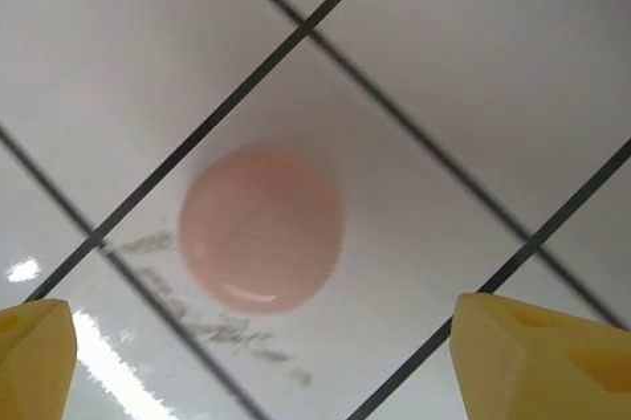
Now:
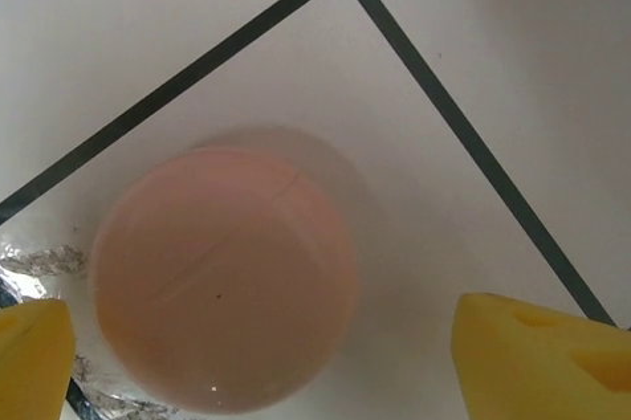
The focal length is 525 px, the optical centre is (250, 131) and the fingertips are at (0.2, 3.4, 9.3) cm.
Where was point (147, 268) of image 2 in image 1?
[213, 229]
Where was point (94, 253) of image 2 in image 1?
[177, 232]
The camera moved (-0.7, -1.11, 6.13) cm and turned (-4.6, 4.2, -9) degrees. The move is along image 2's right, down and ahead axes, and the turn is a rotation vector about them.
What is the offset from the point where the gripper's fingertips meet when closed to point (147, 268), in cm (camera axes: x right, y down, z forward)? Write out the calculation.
In image 1: (213, 229)
Lens distortion: small
Without the rotation = (213, 229) rotated by (4.6, -4.2, 9) degrees = (163, 177)
Shift in y = 177 − 268 = -91 px
Pixels from centre = 177 − 131 = 46 px
Depth = (focal length × move down − pixels from centre × move ahead) / shift = (525 × (-1.11) − 46 × 6.13) / (-91) = (-582.75 − 281.98) / (-91) = -864.73 / (-91) = 9.5 cm
Right of the camera = (x − centre x) × depth / focal length = (147 − 250) × 9.5 / 525 = -1.9 cm
Down from the camera = (y − centre y) × depth / focal length = (268 − 131) × 9.5 / 525 = 2.5 cm
Offset = (right, down, depth) − fingertips = (-1.9, 2.5, 9.5) − (0.2, 3.4, 9.3) = (-2.1, -0.9, 0.2) cm
Between the fingers? maybe
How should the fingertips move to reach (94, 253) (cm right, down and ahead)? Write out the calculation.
In image 1: (177, 232)
Lens distortion: small
Without the rotation = (177, 232) rotated by (4.6, -4.2, 9) degrees = (127, 174)
Shift in y = 174 − 253 = -79 px
Pixels from centre = 174 − 131 = 43 px
Depth = (focal length × move down − pixels from centre × move ahead) / shift = (525 × (-1.11) − 43 × 6.13) / (-79) = (-582.75 − 263.59) / (-79) = -846.34 / (-79) = 10.7 cm
Right of the camera = (x − centre x) × depth / focal length = (94 − 250) × 10.7 / 525 = -3.2 cm
Down from the camera = (y − centre y) × depth / focal length = (253 − 131) × 10.7 / 525 = 2.5 cm
Offset = (right, down, depth) − fingertips = (-3.2, 2.5, 10.7) − (0.2, 3.4, 9.3) = (-3.4, -0.9, 1.4) cm
Between the fingers? no
